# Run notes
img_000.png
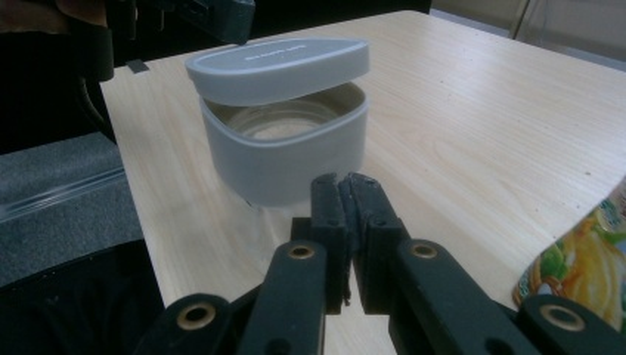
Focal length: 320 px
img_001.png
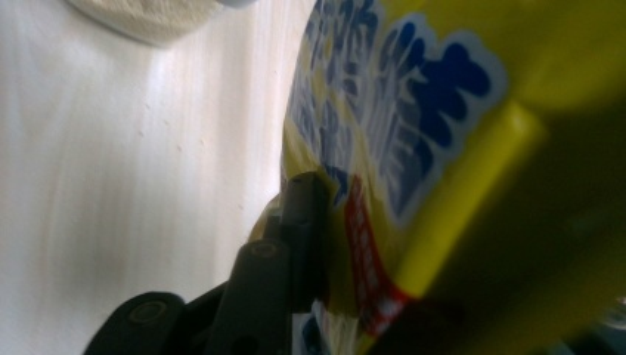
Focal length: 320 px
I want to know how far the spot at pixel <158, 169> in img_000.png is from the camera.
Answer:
roughly 27.6 cm
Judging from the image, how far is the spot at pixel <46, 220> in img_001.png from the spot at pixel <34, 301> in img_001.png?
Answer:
roughly 3.5 cm
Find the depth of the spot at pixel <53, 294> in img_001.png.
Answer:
roughly 14.5 cm
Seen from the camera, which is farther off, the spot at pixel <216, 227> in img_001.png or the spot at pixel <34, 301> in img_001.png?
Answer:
the spot at pixel <216, 227> in img_001.png
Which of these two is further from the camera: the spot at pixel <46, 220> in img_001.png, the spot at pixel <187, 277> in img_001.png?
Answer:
the spot at pixel <187, 277> in img_001.png
